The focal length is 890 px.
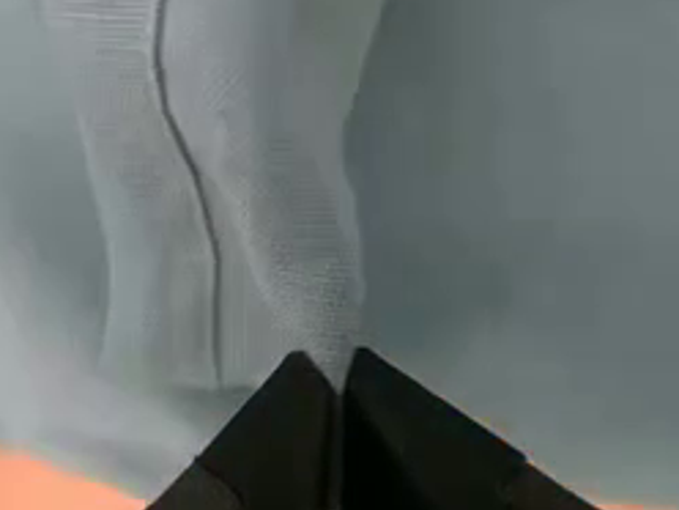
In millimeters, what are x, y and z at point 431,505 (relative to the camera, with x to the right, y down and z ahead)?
(7, 19, 69)

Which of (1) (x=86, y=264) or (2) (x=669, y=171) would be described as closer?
(2) (x=669, y=171)

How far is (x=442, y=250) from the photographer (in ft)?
0.513

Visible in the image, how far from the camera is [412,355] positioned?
6.29 inches

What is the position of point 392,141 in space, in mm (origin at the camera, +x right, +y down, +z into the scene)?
(9, -20, 156)

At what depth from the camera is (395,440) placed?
0.265 feet

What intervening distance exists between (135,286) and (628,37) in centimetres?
9.2

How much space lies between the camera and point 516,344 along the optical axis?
0.156 meters

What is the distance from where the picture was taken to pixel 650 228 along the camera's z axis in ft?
0.486

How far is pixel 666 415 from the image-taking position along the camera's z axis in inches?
5.94

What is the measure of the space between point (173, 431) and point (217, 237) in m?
0.044

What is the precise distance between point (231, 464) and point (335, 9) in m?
0.091

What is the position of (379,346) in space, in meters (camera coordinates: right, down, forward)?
(0.007, 0.016, 0.161)

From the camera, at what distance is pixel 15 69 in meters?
0.169

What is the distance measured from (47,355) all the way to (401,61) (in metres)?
0.090

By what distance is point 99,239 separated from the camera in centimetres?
16.5

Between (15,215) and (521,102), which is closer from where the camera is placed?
(521,102)

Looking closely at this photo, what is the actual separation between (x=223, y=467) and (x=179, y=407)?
9.2cm

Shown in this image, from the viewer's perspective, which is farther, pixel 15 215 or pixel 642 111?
pixel 15 215

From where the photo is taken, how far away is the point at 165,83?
142 mm

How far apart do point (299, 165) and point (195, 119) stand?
0.019m
